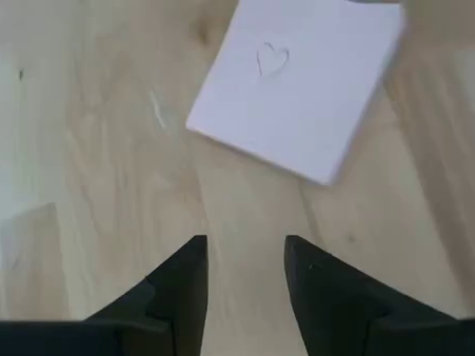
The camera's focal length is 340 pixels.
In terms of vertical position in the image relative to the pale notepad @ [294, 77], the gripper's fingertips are further down.
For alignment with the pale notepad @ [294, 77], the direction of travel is right.
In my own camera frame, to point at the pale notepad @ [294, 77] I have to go up.
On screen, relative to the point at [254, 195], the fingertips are lower.
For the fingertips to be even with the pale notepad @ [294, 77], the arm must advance 64 mm.
